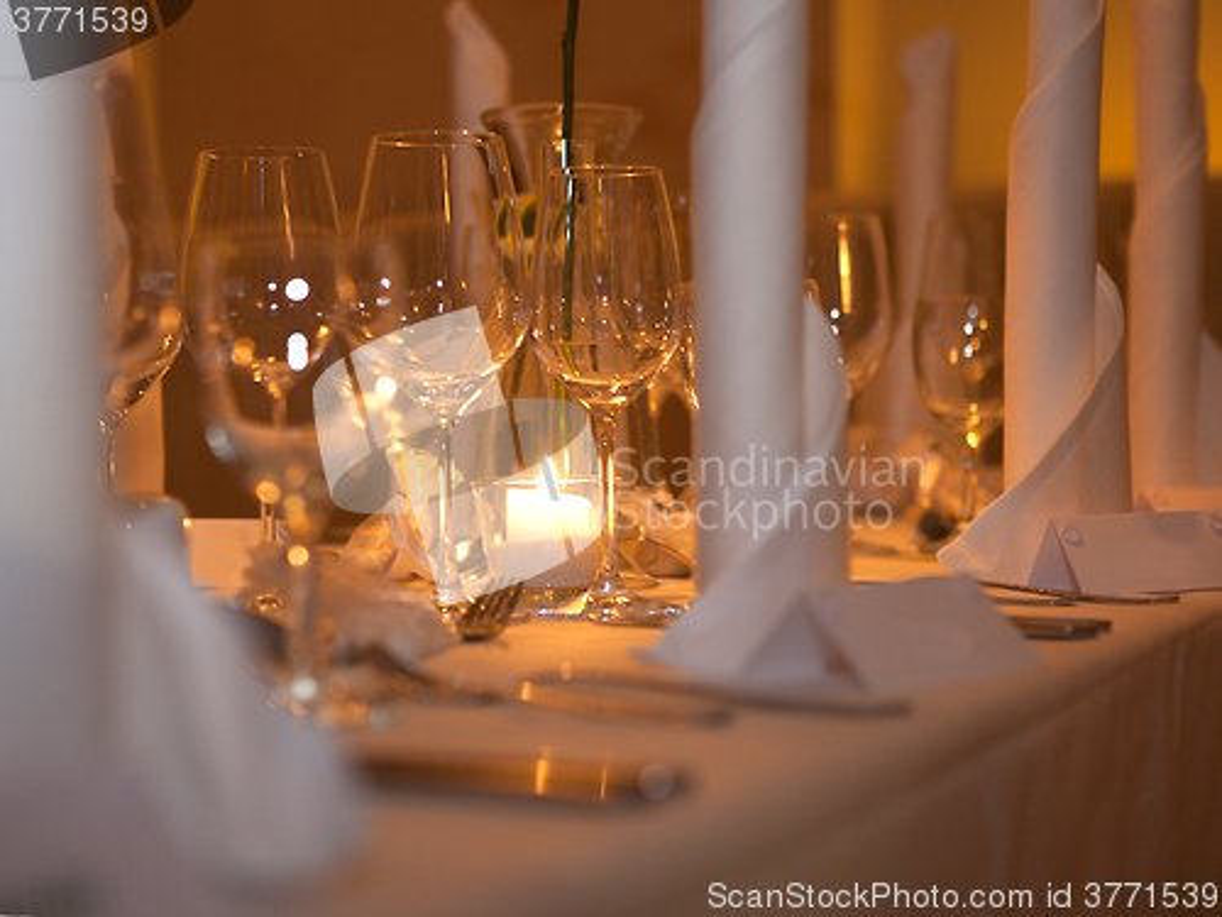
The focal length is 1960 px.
**Question:** Of the white candle at pixel [548, 517] and the silver cutlery at pixel [546, 695], which is a longer way from the camera?
**Answer:** The white candle is the farther one.

**Question:** Tell me which of pixel [436, 769] and pixel [294, 233] is more distant from the lens.
**Answer:** That would be pixel [294, 233].

**Question:** Pixel [86, 152] is how far from the camera?
**Answer:** I'd say 60.7 cm.

**Question:** the camera and pixel [768, 566] less than 160 cm apart? True or false?
**Answer:** true

